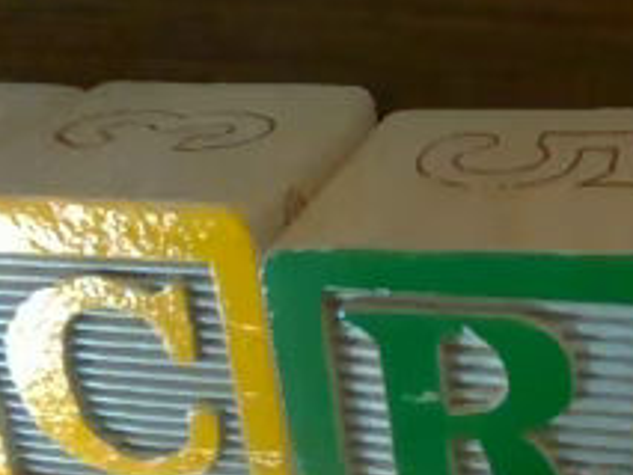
<question>What's the range from the camera to point (132, 304)?
A) 3.0 inches
B) 5.5 inches</question>
<answer>A</answer>
<question>Give me the depth of point (254, 215).
A) 2.8 inches
B) 0.9 inches
C) 1.6 inches</question>
<answer>A</answer>
<question>Quick one: depth of point (494, 138)?
A) 6.5 inches
B) 0.8 inches
C) 1.6 inches
D) 3.2 inches</question>
<answer>D</answer>
<question>Looking at this photo, what's the depth of point (367, 227)?
A) 1.5 inches
B) 2.7 inches
C) 0.8 inches</question>
<answer>B</answer>
<question>distance from point (494, 138) to point (132, 304)?
A) 1.3 inches
B) 5.5 inches
C) 11.6 inches
D) 2.6 inches</question>
<answer>A</answer>
<question>Point (310, 111) is how far from the camera?
A) 2.1 inches
B) 3.5 inches</question>
<answer>B</answer>
<question>the depth at point (277, 126)?
A) 3.4 inches
B) 5.7 inches</question>
<answer>A</answer>
<question>What distance is point (479, 375) from the camera at?
A) 5.1 inches
B) 3.7 inches
C) 2.6 inches
D) 1.9 inches</question>
<answer>C</answer>
